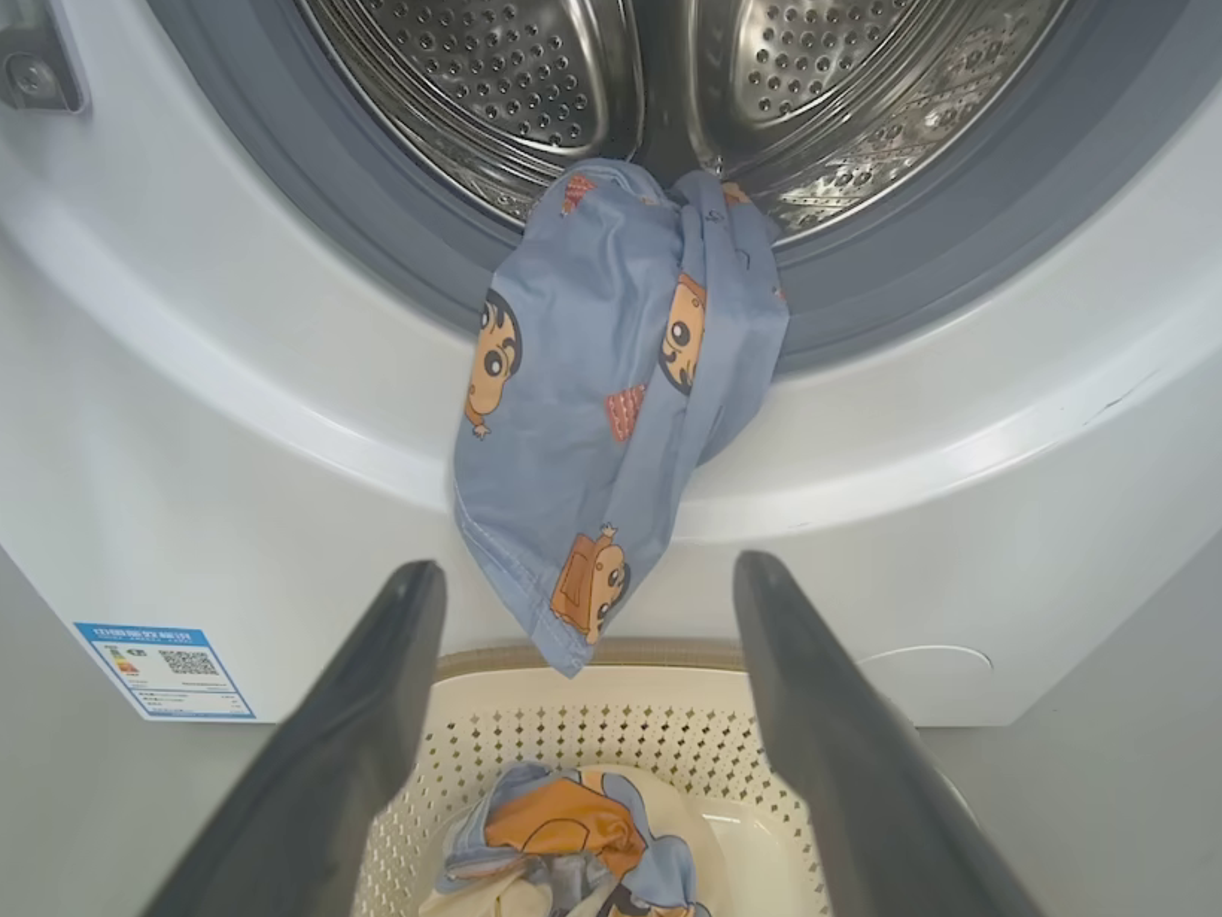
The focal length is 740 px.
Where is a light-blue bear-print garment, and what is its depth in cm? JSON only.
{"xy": [632, 325], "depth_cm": 26.4}
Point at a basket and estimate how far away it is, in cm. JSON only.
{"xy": [651, 716], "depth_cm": 41.3}
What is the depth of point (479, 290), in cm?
26.8
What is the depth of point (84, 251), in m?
0.235
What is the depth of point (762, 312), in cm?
27.0
